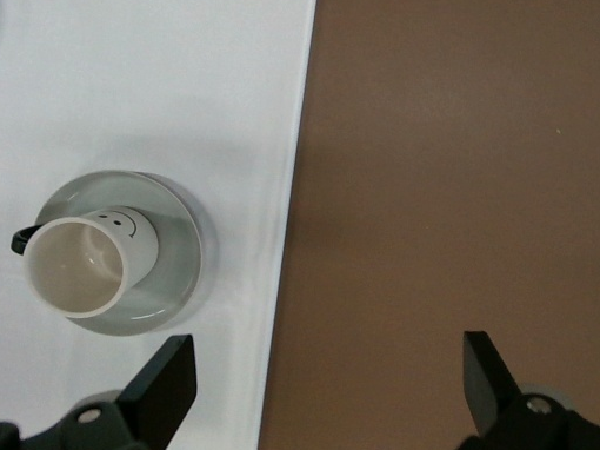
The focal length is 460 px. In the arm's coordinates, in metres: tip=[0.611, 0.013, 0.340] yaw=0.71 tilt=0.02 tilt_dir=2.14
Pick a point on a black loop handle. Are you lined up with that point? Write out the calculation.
Black loop handle: at (20, 238)
Going straight down, the gripper lands at: (345, 199)
Error right in the picture ≈ -0.310 m
Error up in the picture ≈ -0.022 m
Picture right, in the arm's axes = (cos(yaw), sin(yaw)) = (cos(0.71), sin(0.71)) = (0.758, 0.652)
Picture up, in the arm's axes = (-sin(yaw), cos(yaw)) = (-0.652, 0.758)
Move = error right × picture right + error up × picture up = -0.310 × (0.758, 0.652) + (-0.022) × (-0.652, 0.758) = (-0.221, -0.219) m
Target = tip + move = (0.611, 0.013) + (-0.221, -0.219) = (0.390, -0.206) m
Length of the move = √((-0.221)² + (-0.219)²) = 0.311 m
Lined up (within 0.02 m)? 0.311 ≥ 0.02, so no
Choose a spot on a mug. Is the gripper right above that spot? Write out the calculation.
Mug: at (82, 260)
Going straight down, the gripper lands at: (345, 199)
Error right in the picture ≈ -0.283 m
Error up in the picture ≈ -0.059 m
Picture right, in the arm's axes = (cos(yaw), sin(yaw)) = (cos(0.71), sin(0.71)) = (0.758, 0.652)
Picture up, in the arm's axes = (-sin(yaw), cos(yaw)) = (-0.652, 0.758)
Move = error right × picture right + error up × picture up = -0.283 × (0.758, 0.652) + (-0.059) × (-0.652, 0.758) = (-0.176, -0.229) m
Target = tip + move = (0.611, 0.013) + (-0.176, -0.229) = (0.435, -0.216) m
Length of the move = √((-0.176)² + (-0.229)²) = 0.289 m
Lined up (within 0.02 m)? 0.289 ≥ 0.02, so no
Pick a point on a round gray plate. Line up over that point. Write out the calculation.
Round gray plate: at (161, 293)
Going straight down, the gripper lands at: (345, 199)
Error right in the picture ≈ -0.206 m
Error up in the picture ≈ -0.102 m
Picture right, in the arm's axes = (cos(yaw), sin(yaw)) = (cos(0.71), sin(0.71)) = (0.758, 0.652)
Picture up, in the arm's axes = (-sin(yaw), cos(yaw)) = (-0.652, 0.758)
Move = error right × picture right + error up × picture up = -0.206 × (0.758, 0.652) + (-0.102) × (-0.652, 0.758) = (-0.090, -0.212) m
Target = tip + move = (0.611, 0.013) + (-0.090, -0.212) = (0.521, -0.199) m
Length of the move = √((-0.090)² + (-0.212)²) = 0.230 m
Lined up to begin with (within 0.02 m)? 0.230 ≥ 0.02, so no
